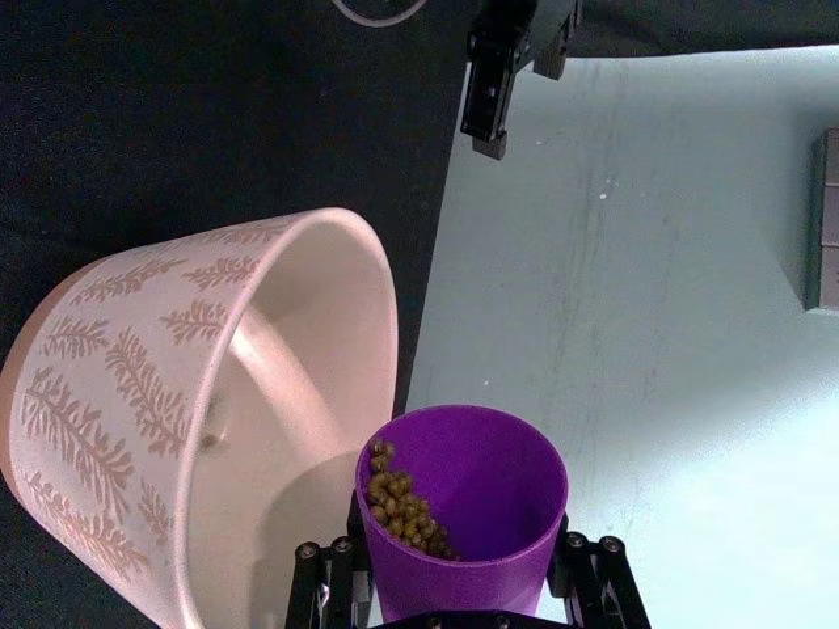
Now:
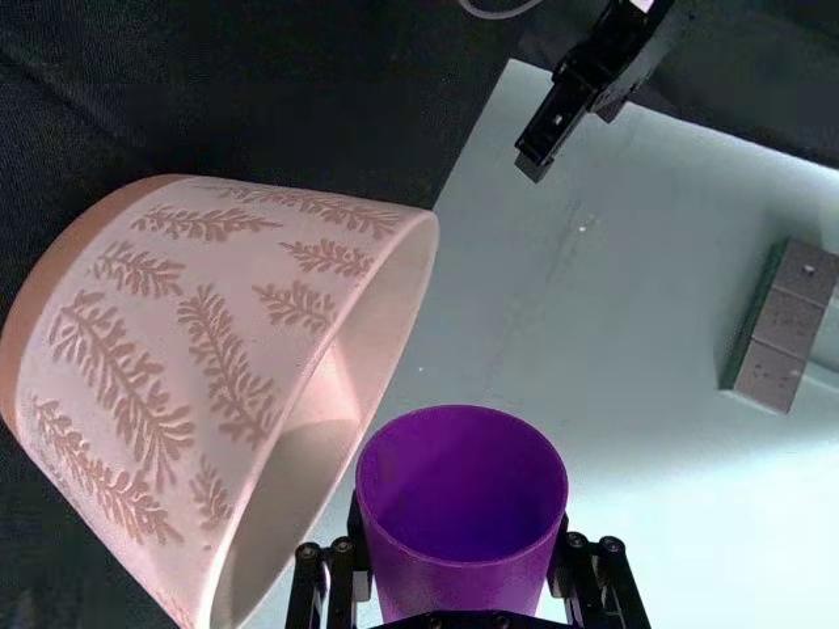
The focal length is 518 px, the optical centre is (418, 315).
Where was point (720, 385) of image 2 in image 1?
[805, 305]
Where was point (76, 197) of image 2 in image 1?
[27, 295]
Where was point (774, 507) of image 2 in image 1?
out of view
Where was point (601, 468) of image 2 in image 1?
[703, 429]
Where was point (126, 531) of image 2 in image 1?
[115, 571]
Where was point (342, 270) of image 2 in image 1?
[233, 278]
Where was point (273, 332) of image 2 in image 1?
[178, 350]
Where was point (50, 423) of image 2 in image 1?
[41, 494]
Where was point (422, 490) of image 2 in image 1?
[417, 475]
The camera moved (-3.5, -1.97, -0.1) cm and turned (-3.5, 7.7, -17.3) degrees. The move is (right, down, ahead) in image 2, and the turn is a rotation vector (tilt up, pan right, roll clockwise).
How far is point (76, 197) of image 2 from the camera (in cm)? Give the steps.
Match in image 1: (27, 295)
Lens distortion: small
With the camera's turn undone = (27, 295) rotated by (3.5, -7.7, 17.3) degrees = (-67, 117)
Disparity in x = -67 − 76 = -143 px
Pixels from centre = -67 − 418 = -485 px
Depth = (focal length × move right − pixels from centre × move ahead) / disparity = (518 × (-3.5) − (-485) × (-0.1)) / (-143) = (-1813 − 48.5) / (-143) = -1861.5 / (-143) = 13.0 cm
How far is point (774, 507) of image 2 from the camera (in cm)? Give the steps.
Match in image 1: out of view, so can't triangulate
Depth by eye ≈ 76.8 cm
